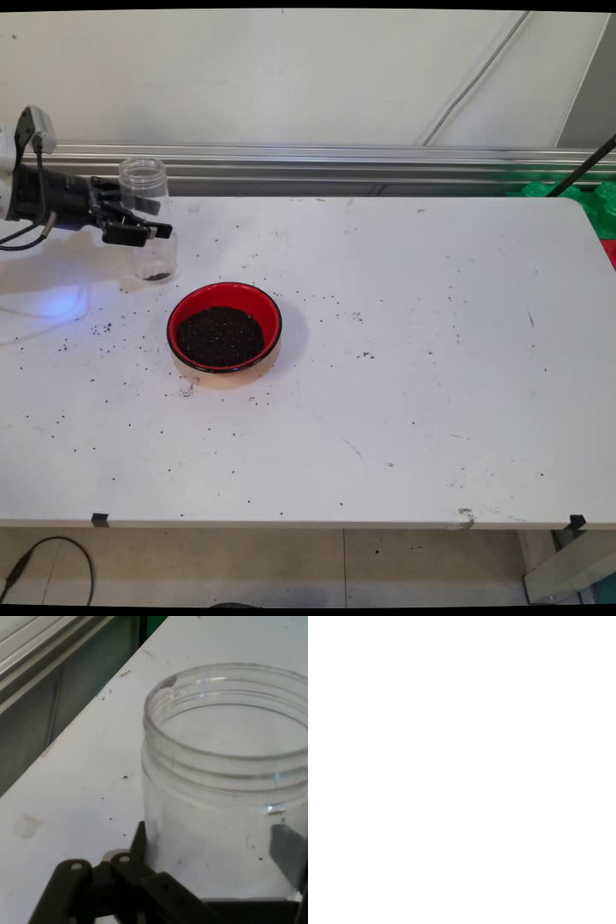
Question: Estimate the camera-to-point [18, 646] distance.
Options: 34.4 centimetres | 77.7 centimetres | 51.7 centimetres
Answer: 51.7 centimetres

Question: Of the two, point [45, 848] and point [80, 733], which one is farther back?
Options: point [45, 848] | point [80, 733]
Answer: point [80, 733]

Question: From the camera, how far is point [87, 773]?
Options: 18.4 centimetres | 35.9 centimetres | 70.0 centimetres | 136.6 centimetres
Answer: 35.9 centimetres

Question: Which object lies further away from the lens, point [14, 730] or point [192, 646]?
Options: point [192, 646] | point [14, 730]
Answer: point [14, 730]

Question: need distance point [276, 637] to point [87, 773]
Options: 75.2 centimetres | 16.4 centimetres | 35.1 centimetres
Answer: 35.1 centimetres

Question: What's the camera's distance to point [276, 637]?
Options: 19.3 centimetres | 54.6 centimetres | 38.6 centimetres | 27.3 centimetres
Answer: 54.6 centimetres

